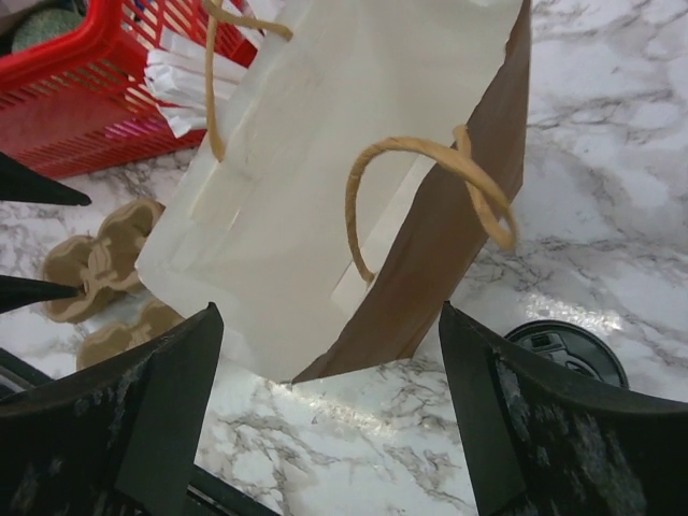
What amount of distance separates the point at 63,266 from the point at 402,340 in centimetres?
49.4

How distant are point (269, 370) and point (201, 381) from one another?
71mm

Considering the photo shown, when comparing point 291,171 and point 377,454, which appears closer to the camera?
point 291,171

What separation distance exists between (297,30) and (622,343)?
36.3 cm

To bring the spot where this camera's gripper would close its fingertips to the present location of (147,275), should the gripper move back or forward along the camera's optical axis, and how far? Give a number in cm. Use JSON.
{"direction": "forward", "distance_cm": 7.9}

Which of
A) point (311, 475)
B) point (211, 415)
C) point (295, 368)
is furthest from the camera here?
point (211, 415)

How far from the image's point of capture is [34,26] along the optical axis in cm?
48.3

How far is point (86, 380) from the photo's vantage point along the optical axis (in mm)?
85

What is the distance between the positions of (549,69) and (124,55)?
1.339ft

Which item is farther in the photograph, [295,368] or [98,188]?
[98,188]

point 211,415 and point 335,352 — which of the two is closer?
point 335,352

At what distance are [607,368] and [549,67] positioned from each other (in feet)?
1.034

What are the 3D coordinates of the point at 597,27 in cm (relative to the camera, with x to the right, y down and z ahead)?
(25.1, -23.4, 41.9)

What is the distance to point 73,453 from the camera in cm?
6.8

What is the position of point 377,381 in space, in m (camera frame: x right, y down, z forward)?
(0.032, 0.126, 0.441)

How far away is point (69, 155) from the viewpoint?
0.576 metres

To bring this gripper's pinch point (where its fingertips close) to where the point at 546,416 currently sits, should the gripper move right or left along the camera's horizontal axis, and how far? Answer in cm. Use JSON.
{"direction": "right", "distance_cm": 3.9}

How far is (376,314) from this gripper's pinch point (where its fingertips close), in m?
0.080

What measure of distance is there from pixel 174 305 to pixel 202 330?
9.9cm

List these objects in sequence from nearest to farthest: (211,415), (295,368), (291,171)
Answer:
(295,368)
(291,171)
(211,415)

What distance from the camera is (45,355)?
2.063 feet

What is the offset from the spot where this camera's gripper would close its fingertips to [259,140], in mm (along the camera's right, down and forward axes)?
(-47, -92, 106)

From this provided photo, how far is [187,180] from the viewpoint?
0.762 feet

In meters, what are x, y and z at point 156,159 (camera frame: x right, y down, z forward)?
(-0.277, -0.146, 0.609)

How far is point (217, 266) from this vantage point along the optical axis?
0.908 feet

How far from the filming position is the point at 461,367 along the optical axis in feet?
0.397

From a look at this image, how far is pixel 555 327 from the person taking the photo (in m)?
0.287
